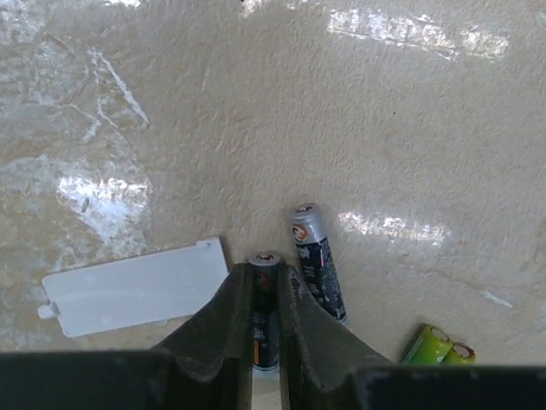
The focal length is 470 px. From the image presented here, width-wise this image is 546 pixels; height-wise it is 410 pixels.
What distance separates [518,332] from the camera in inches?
6.26

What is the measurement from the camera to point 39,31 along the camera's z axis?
0.13m

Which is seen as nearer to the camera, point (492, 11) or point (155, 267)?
point (492, 11)

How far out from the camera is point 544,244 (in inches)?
5.87

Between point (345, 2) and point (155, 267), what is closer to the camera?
point (345, 2)

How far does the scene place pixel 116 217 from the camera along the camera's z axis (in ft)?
0.48

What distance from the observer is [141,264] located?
151mm

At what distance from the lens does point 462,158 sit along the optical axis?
0.14m

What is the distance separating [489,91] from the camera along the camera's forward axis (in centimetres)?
13.5

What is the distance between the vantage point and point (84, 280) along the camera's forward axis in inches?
6.03

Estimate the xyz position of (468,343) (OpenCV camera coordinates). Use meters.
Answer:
(0.068, 0.048, 0.160)

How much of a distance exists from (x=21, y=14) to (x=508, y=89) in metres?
0.14

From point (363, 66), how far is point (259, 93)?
30 mm

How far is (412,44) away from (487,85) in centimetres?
2.5

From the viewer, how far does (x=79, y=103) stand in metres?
0.14

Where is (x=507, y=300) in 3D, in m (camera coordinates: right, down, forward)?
(0.079, 0.032, 0.155)

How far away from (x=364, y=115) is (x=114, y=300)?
101 mm

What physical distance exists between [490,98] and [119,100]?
0.11 meters

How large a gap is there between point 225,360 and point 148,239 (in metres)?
0.08

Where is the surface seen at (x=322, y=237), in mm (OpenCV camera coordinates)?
(15, 10, 142)

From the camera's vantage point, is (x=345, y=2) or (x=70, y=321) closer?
(x=345, y=2)
